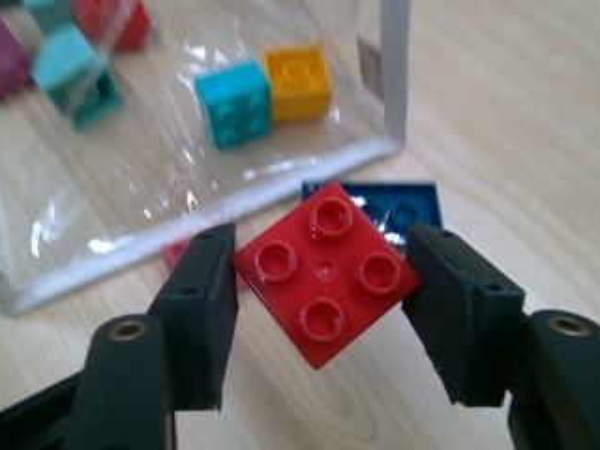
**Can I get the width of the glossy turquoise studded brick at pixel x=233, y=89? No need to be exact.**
3cm.

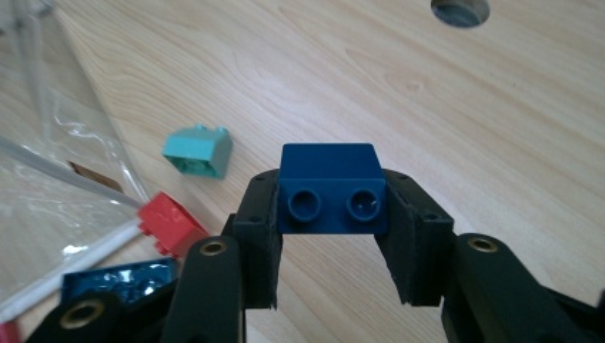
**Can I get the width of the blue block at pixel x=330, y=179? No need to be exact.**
3cm.

